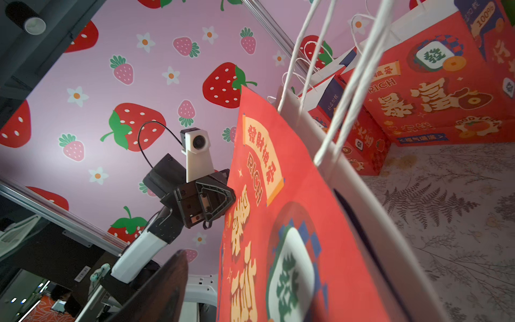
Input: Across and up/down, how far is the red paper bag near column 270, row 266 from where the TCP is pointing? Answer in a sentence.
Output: 9 millimetres to the right and 15 millimetres down should do it.
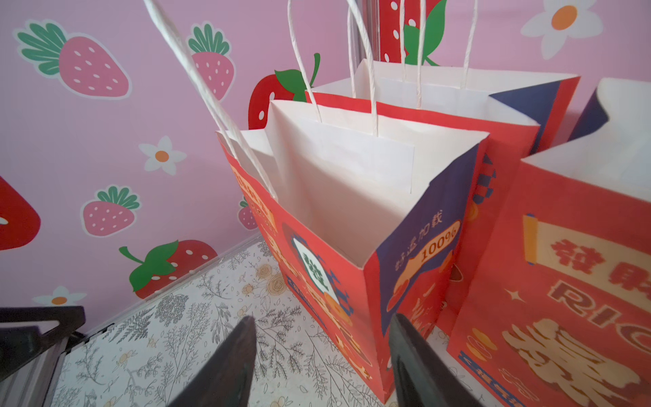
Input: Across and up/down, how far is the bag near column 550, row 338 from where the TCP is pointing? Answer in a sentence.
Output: 150 millimetres to the right and 55 millimetres down should do it.
